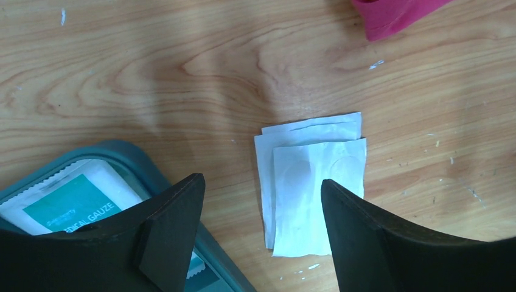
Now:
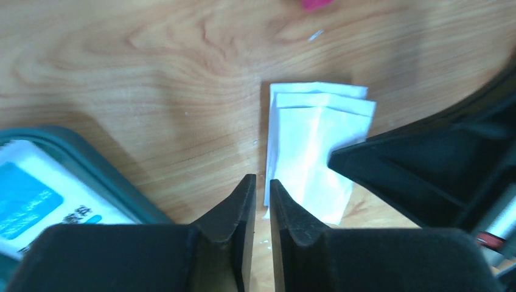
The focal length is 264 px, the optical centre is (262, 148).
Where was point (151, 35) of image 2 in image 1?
[204, 62]
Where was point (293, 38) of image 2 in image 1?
[351, 67]
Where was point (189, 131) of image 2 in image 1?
[234, 158]
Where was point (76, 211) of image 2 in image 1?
hidden
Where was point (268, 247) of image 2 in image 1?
[301, 279]
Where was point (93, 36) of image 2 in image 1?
[149, 63]
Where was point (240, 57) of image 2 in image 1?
[293, 86]
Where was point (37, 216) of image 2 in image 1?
hidden
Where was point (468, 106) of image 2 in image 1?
moved
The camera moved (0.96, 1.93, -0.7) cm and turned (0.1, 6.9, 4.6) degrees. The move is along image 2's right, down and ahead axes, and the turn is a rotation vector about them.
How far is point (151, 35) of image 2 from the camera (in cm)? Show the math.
In image 1: (204, 62)
Lens distortion: small
Without the rotation = (204, 62) rotated by (-0.1, -6.9, -4.6) degrees = (163, 66)
Disparity in y = 66 - 35 = 31 px
Pixels from centre = 66 - 148 = -82 px
Depth = (focal length * move down - pixels from centre * move ahead) / disparity = (264 * 1.93 - (-82) * (-0.7)) / 31 = (509.52 - 57.4) / 31 = 452.12 / 31 = 14.6 cm
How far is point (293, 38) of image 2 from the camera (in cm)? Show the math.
In image 1: (351, 67)
Lens distortion: small
Without the rotation = (351, 67) rotated by (-0.1, -6.9, -4.6) degrees = (310, 65)
Disparity in y = 65 - 38 = 27 px
Pixels from centre = 65 - 148 = -83 px
Depth = (focal length * move down - pixels from centre * move ahead) / disparity = (264 * 1.93 - (-83) * (-0.7)) / 27 = (509.52 - 58.1) / 27 = 451.42 / 27 = 16.7 cm
